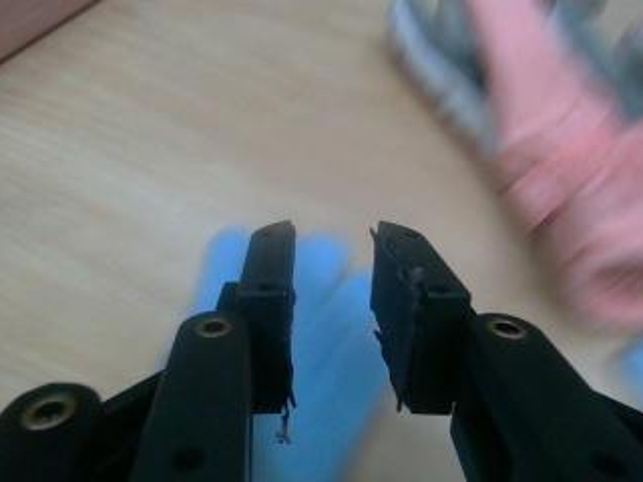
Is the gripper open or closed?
The gripper is open, with a gap between its jaws.
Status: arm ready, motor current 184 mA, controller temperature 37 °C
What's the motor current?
184 mA
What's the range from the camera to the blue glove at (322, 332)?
approximately 15.7 cm
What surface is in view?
A light wood-grain surface
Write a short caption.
A black robot gripper hovers above gloves on a pale wooden surface.
